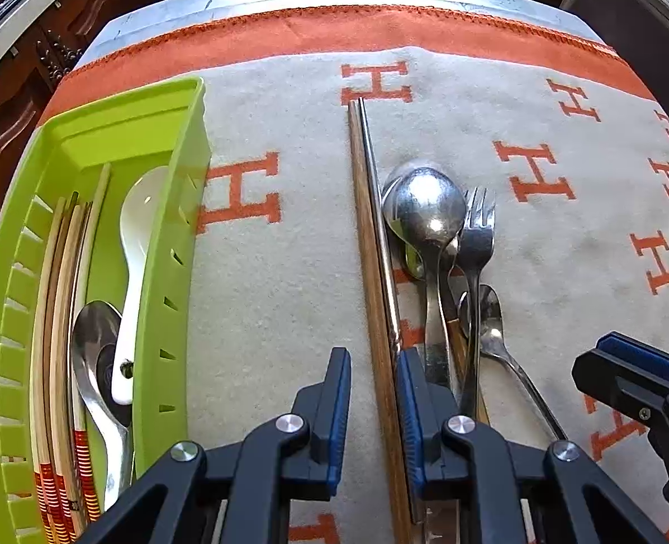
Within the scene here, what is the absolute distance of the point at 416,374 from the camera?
0.100 meters

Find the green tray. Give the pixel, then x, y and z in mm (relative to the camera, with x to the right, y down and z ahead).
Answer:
[174,285], at (-66, 5, 130)

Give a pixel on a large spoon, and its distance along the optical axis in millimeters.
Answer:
(428, 206), 151 millimeters

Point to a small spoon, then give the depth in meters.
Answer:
(492,324), 0.137 meters

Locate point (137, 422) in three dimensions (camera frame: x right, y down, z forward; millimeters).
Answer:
(-62, 46, 86)

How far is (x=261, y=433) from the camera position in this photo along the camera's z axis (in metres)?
0.077

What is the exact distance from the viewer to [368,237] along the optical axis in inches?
6.16

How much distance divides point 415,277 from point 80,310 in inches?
6.60

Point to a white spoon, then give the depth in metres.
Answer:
(138, 228), 0.147 metres

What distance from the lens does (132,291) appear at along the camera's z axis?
128 mm

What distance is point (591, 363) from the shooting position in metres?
0.103

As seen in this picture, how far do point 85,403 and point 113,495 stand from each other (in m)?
0.043

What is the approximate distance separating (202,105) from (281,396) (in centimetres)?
13.9

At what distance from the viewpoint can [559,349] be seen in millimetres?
138

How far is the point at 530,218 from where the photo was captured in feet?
0.541

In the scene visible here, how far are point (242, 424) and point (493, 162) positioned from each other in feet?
0.619

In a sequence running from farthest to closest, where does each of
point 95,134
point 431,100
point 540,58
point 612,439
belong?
point 540,58 → point 431,100 → point 95,134 → point 612,439

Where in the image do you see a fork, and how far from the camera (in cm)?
(478, 228), 14.3 cm

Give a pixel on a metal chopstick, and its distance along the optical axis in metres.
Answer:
(383, 255), 0.153 metres

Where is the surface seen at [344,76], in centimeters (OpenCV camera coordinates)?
(0.4, -13.1, 20.3)

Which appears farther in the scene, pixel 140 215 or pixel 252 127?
pixel 252 127

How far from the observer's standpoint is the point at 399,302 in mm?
149
